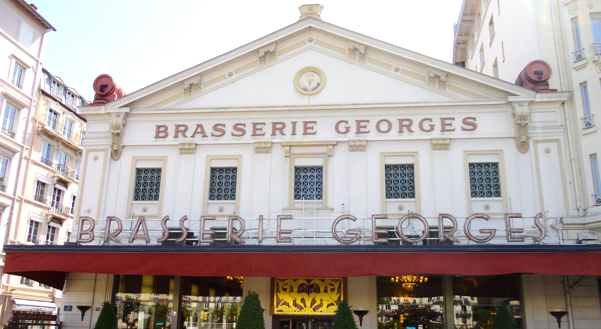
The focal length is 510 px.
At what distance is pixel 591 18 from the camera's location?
19.2 m

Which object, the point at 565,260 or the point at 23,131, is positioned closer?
the point at 565,260

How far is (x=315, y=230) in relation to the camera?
58.7 feet

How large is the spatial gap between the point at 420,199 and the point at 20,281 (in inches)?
1052

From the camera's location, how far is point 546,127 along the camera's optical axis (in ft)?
61.7

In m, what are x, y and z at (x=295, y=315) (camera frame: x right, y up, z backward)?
(-0.18, -5.24, -17.80)

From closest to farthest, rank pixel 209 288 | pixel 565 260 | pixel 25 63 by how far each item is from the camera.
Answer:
1. pixel 565 260
2. pixel 209 288
3. pixel 25 63

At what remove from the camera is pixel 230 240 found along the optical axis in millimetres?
16594

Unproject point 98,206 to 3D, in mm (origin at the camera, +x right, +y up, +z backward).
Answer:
(-7768, -1618, -19672)

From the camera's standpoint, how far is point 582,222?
677 inches

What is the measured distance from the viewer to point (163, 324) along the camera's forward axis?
1838 centimetres

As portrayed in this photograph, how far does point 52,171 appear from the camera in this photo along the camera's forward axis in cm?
3656

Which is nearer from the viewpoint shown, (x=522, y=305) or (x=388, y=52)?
(x=522, y=305)

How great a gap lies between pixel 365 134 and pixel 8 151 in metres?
23.1

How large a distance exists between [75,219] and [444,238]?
532 inches

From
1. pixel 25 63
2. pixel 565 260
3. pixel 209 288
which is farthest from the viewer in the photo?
pixel 25 63

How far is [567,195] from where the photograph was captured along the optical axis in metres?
17.9

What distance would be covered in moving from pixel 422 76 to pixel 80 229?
45.9 ft

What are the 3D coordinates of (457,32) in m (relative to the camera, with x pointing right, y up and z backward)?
(10.30, 8.64, -33.62)

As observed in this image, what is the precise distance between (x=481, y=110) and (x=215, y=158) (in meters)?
10.4

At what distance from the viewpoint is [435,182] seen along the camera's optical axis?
1875cm

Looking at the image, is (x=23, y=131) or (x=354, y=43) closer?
(x=354, y=43)

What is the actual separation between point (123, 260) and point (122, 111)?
22.7 feet
